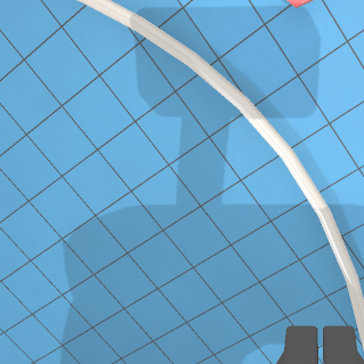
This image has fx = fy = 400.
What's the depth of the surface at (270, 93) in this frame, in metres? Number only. 0.130
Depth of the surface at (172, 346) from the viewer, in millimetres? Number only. 180
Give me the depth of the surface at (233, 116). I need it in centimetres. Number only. 13.8
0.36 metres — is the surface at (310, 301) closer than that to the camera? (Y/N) Y
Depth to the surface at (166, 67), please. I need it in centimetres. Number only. 14.1
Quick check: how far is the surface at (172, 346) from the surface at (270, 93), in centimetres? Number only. 11.7
